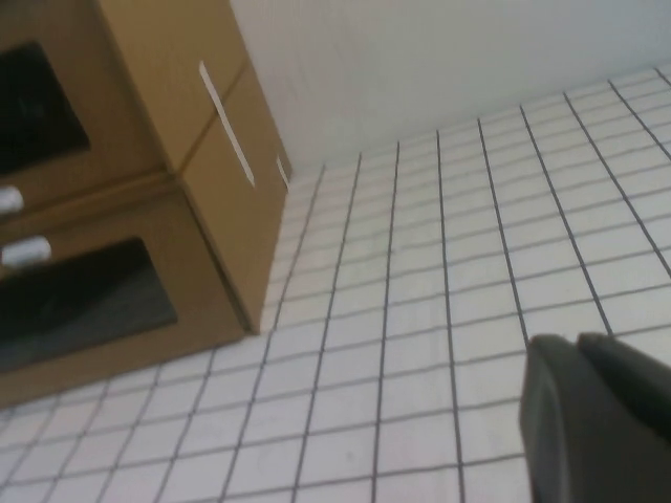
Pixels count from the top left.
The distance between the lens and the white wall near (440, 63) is 71 centimetres.
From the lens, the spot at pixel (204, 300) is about 49 centimetres away.
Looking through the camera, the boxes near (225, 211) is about 51 centimetres away.
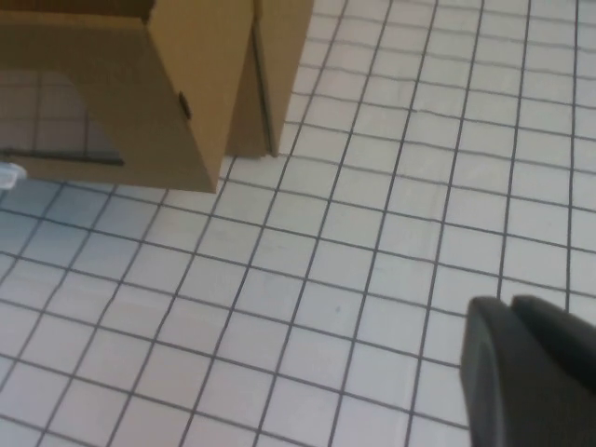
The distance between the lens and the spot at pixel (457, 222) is 46 centimetres.
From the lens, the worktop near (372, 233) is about 46 centimetres away.
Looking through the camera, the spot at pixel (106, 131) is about 29 centimetres away.
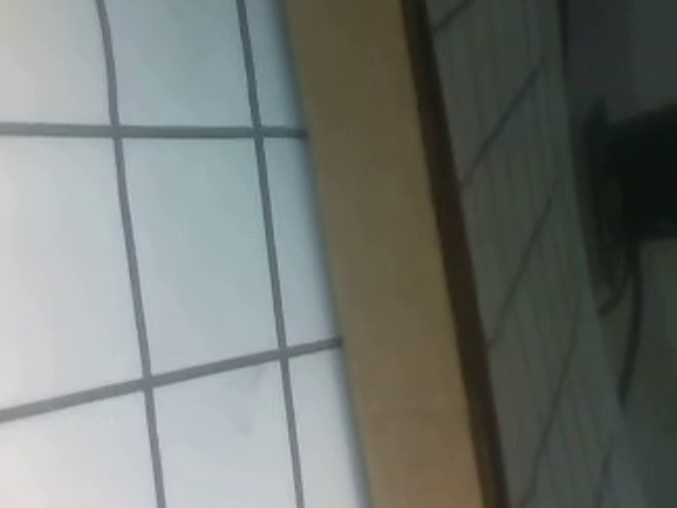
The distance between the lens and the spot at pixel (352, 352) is 29 centimetres.
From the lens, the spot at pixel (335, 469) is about 29 centimetres away.
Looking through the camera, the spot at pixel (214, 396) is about 26 centimetres away.
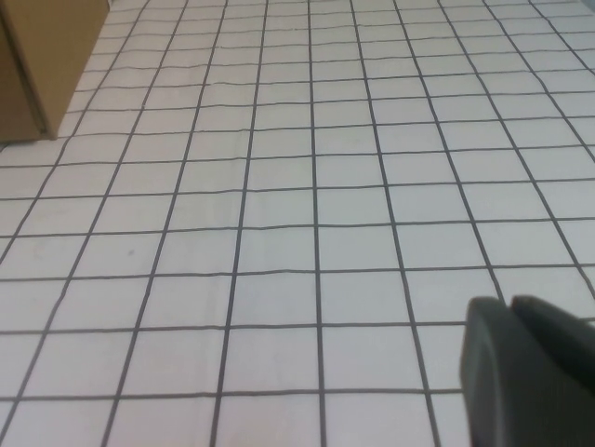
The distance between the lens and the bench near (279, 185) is 38 centimetres.
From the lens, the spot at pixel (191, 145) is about 42 centimetres away.
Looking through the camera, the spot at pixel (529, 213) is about 34 centimetres away.
